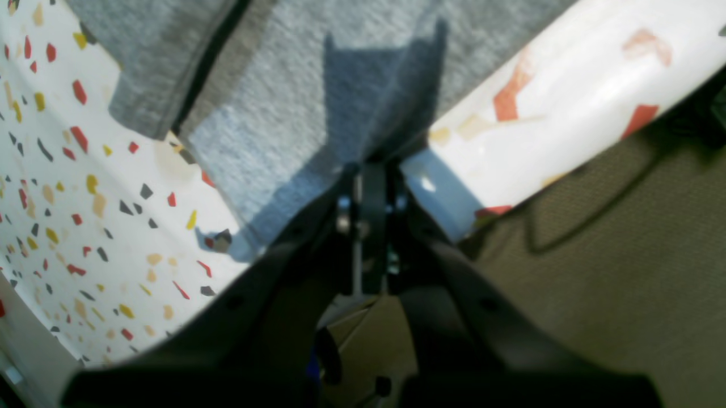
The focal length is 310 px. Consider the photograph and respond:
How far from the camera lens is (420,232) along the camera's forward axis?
8.6 centimetres

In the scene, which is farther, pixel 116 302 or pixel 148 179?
pixel 116 302

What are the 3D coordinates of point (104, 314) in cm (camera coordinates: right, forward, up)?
(-19.5, 22.4, -7.9)

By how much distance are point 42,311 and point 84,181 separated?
0.639ft

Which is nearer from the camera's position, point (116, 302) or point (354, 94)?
point (354, 94)

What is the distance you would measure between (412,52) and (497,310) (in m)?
0.077

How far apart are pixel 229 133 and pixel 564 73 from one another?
11.9 centimetres

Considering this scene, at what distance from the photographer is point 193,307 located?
17.9 centimetres

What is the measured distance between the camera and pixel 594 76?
0.083 metres

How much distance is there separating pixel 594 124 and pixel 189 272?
0.191 m

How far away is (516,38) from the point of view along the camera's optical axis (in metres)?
0.086

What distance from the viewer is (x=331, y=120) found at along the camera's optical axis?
0.113 meters

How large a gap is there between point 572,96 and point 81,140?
0.217m

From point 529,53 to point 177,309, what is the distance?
0.216 meters

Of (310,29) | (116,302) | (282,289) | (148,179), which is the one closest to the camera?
(282,289)

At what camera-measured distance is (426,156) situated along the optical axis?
0.110 m

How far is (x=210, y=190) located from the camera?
13.9cm

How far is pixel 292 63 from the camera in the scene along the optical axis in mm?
110

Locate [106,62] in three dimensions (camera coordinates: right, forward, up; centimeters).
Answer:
(-11.4, 13.2, 6.3)

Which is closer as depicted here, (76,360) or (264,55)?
(264,55)

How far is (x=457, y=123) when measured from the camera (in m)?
0.102

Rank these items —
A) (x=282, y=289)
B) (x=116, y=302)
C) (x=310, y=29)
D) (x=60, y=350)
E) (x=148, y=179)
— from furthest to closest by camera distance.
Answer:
(x=60, y=350)
(x=116, y=302)
(x=148, y=179)
(x=310, y=29)
(x=282, y=289)

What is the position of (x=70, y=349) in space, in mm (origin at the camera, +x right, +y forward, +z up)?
(-276, 279, -132)
